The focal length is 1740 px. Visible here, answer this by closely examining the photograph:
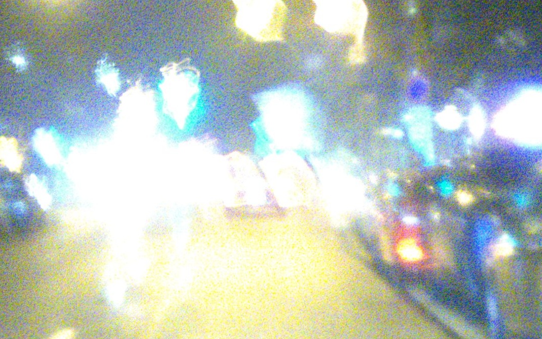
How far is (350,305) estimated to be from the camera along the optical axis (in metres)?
18.5

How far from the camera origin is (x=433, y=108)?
33.3m

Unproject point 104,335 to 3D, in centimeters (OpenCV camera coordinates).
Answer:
(-145, 144, 1517)

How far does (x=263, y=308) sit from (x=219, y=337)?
3043mm

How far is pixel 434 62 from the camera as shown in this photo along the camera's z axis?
3319 centimetres

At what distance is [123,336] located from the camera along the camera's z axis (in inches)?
609

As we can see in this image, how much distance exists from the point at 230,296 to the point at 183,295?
23.9 inches

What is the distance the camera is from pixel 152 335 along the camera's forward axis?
1537cm

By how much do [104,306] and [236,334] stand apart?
138 inches

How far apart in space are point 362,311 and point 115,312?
2.49 metres

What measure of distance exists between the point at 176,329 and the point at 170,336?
41 centimetres

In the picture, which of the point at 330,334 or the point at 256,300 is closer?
the point at 330,334

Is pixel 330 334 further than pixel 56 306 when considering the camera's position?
No

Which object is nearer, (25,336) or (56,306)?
(25,336)

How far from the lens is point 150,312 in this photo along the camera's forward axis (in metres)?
17.8

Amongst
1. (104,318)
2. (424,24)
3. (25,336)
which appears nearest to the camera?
(25,336)

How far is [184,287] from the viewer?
67.9 ft

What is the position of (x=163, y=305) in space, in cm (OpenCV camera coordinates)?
(-110, 138, 1778)

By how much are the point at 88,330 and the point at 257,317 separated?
2.10 meters

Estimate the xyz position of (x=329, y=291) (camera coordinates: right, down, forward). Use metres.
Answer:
(0.71, 1.49, 21.31)

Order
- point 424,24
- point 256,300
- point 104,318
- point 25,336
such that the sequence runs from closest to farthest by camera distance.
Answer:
point 25,336 < point 104,318 < point 256,300 < point 424,24

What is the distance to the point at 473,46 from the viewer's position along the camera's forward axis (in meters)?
33.1

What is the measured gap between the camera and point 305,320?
17042 millimetres
